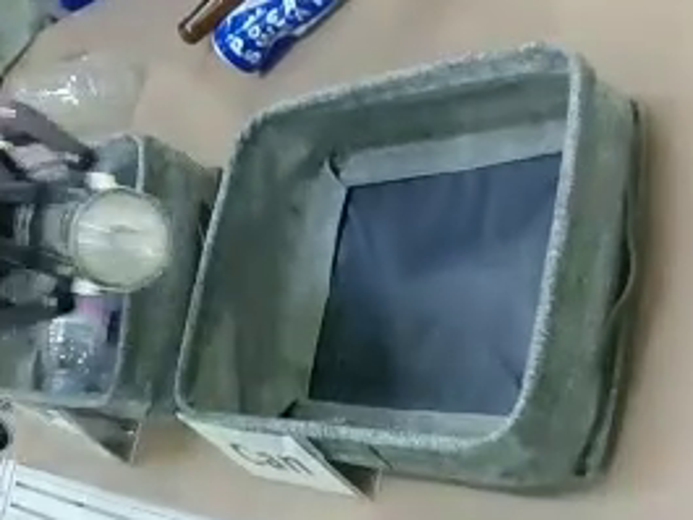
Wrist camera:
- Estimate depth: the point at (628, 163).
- 48.7 cm
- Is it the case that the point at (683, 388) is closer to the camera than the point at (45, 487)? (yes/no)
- yes
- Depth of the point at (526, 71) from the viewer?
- 50.4 cm
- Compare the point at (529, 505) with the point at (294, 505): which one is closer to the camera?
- the point at (529, 505)
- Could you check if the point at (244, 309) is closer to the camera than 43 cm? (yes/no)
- no
